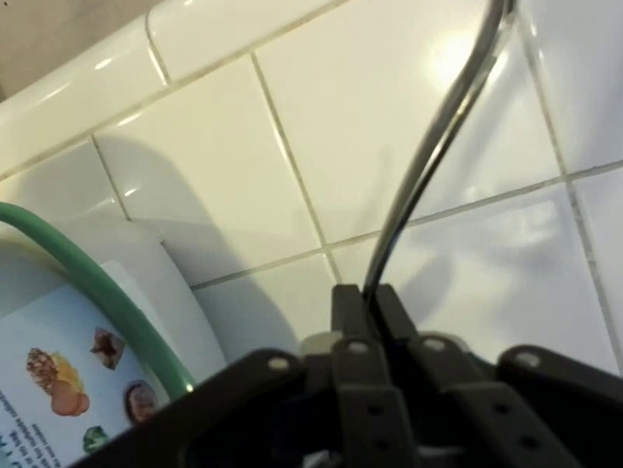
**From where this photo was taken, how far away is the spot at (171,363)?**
around 0.251 m

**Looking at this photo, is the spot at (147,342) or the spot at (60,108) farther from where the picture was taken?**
the spot at (60,108)

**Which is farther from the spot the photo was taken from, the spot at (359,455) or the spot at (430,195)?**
the spot at (430,195)

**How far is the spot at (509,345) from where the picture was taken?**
around 0.283 m

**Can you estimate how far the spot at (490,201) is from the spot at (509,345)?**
around 0.073 m

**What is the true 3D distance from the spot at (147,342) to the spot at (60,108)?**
around 0.163 m

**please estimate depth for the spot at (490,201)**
around 0.266 m

